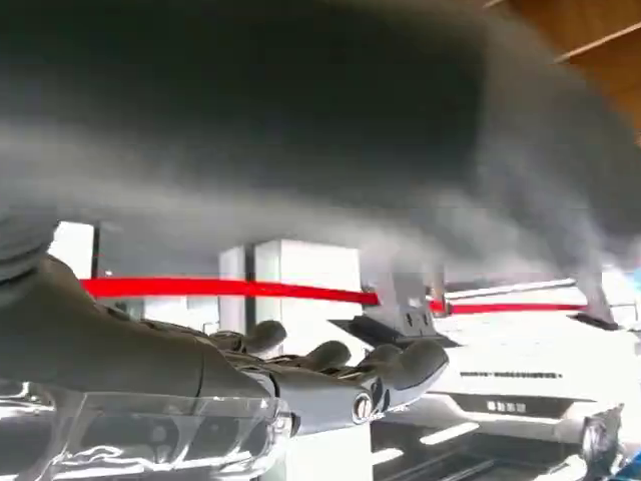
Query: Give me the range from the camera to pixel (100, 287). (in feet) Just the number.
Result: 3.5
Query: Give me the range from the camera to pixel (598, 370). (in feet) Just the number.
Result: 18.9
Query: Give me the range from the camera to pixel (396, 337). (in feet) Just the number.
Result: 4.8
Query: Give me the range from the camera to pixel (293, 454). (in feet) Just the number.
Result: 11.3
